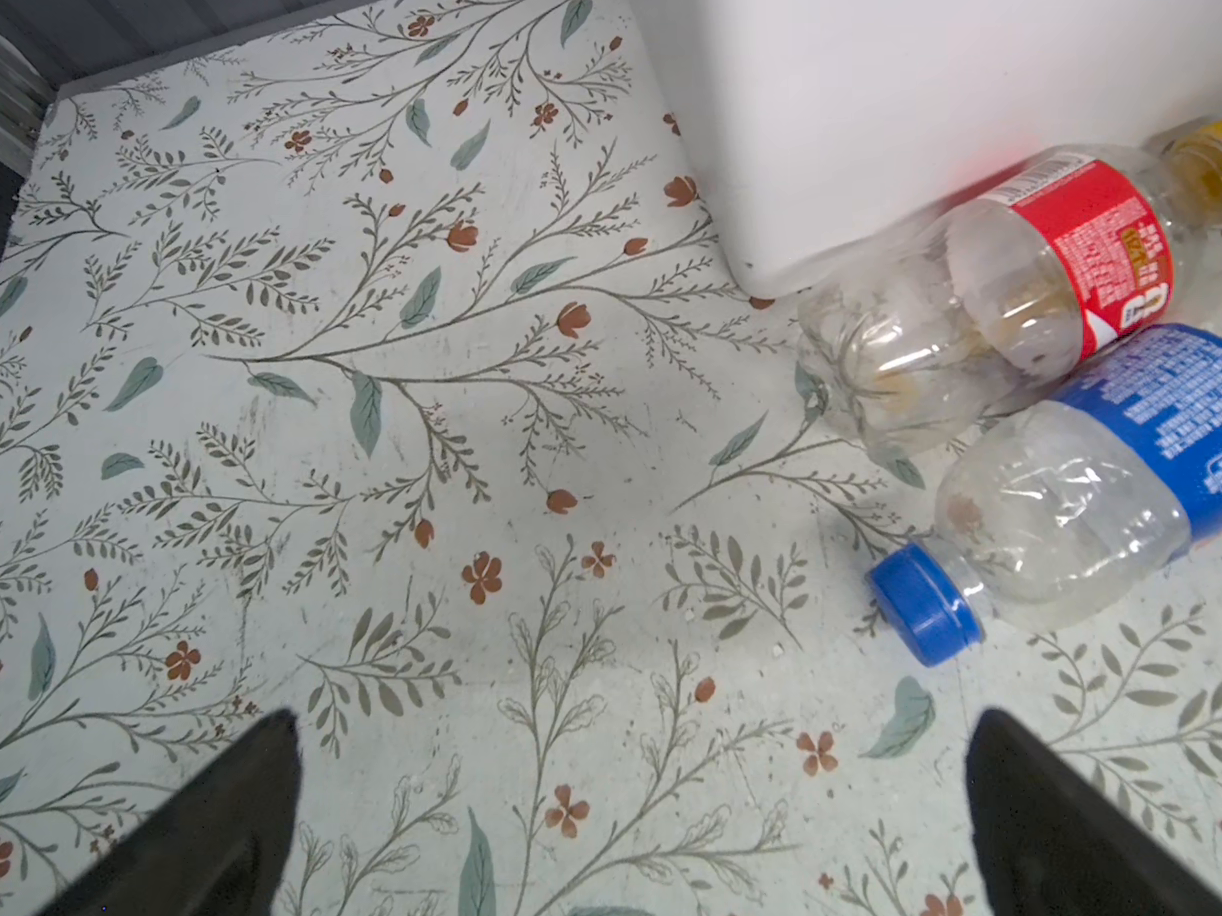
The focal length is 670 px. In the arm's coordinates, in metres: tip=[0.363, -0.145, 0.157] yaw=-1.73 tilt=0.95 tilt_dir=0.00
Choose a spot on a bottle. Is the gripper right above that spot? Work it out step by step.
Bottle: pixel (944, 327)
Spot straight below the gripper: (714, 742)
Error right in the picture ≈ 0.080 m
Error up in the picture ≈ 0.103 m
Picture right, in the arm's axes = (cos(yaw), sin(yaw)) = (cos(-1.73), sin(-1.73)) = (-0.159, -0.987)
Picture up, in the arm's axes = (-sin(yaw), cos(yaw)) = (0.987, -0.159)
Move = error right * picture right + error up * picture up = 0.080 * (-0.159, -0.987) + 0.103 * (0.987, -0.159) = (0.089, -0.095) m
Target = tip + move = (0.363, -0.145) + (0.089, -0.095) = (0.452, -0.240) m
Length of the move = sqrt(0.089^2 + (-0.095)^2) = 0.130 m
Lined up (within 0.02 m)? 0.130 >= 0.02, so no
